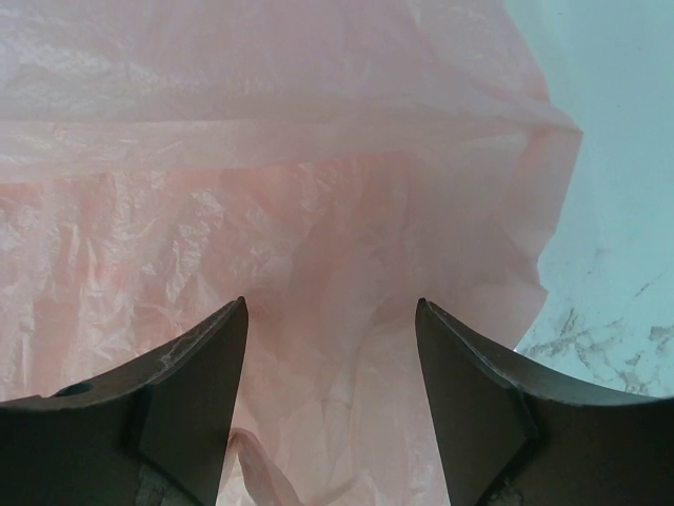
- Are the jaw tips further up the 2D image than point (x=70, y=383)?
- Yes.
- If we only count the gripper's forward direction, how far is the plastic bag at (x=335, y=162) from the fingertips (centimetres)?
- 4.9 centimeters.
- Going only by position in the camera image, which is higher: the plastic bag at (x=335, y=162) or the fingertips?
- The plastic bag at (x=335, y=162).
